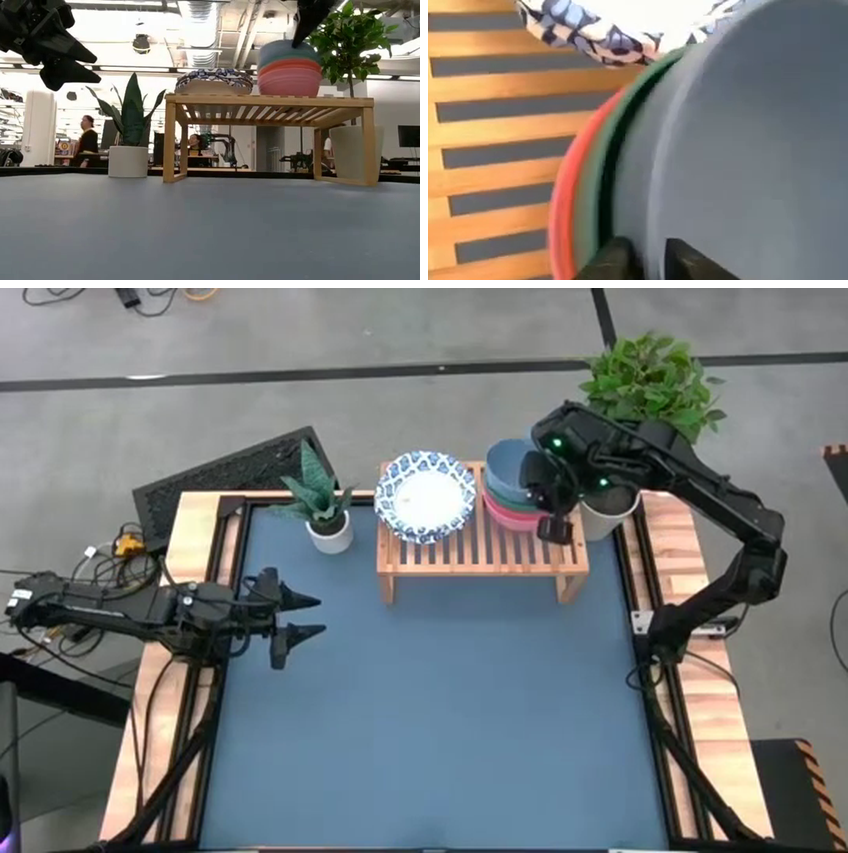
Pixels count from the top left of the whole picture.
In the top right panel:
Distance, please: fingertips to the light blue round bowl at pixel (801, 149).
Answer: ~9.3 cm
